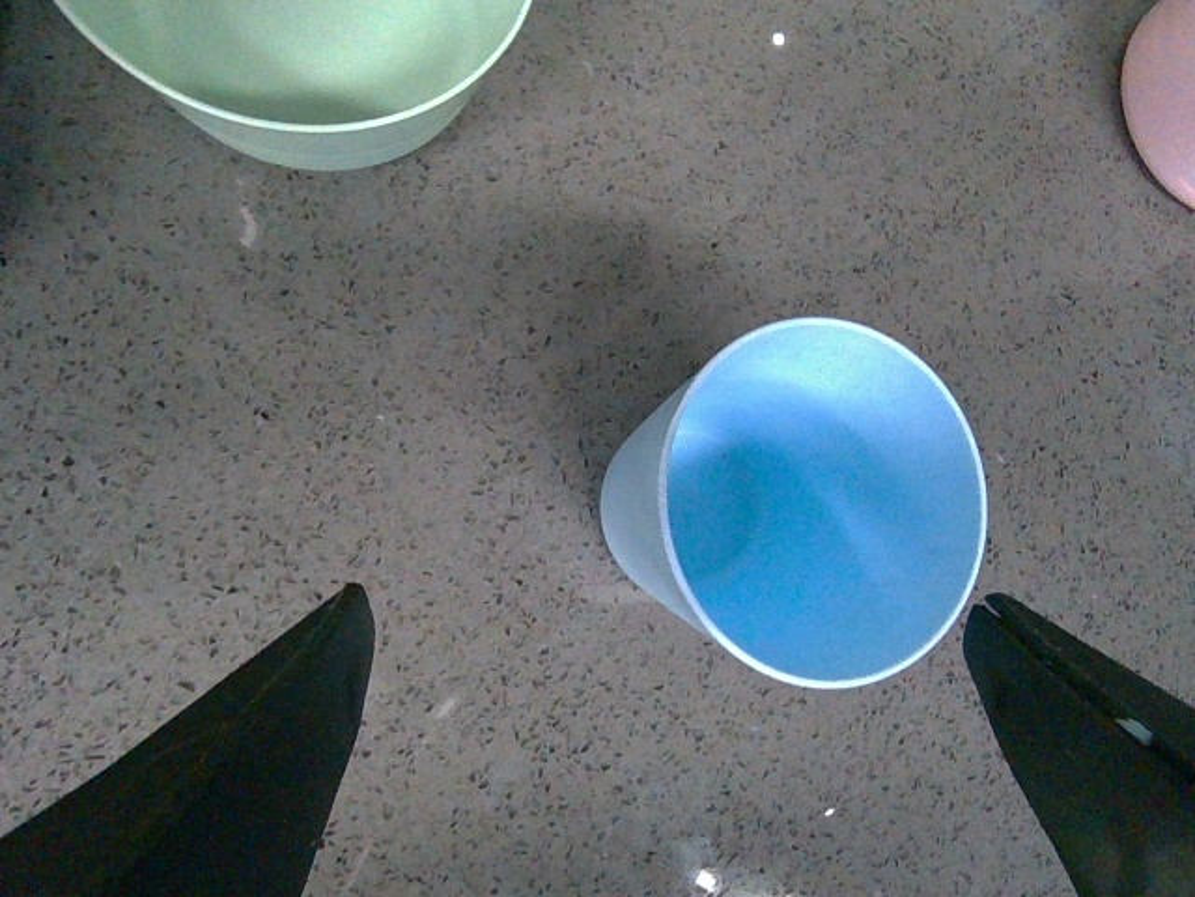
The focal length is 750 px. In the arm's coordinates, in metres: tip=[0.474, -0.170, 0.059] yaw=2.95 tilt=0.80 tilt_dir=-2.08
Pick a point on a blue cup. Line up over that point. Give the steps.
Blue cup: pixel (841, 552)
Where the gripper would land: (490, 620)
Error right in the picture ≈ 0.081 m
Error up in the picture ≈ 0.019 m
Picture right, in the arm's axes = (cos(yaw), sin(yaw)) = (cos(2.95), sin(2.95)) = (-0.982, 0.190)
Picture up, in the arm's axes = (-sin(yaw), cos(yaw)) = (-0.190, -0.982)
Move = error right × picture right + error up × picture up = 0.081 × (-0.982, 0.190) + 0.019 × (-0.190, -0.982) = (-0.083, -0.003) m
Target = tip + move = (0.474, -0.170) + (-0.083, -0.003) = (0.391, -0.173) m
Distance to move = √((-0.083)² + (-0.003)²) = 0.083 m
Lined up before the move (within 0.02 m)? 0.083 ≥ 0.02, so no
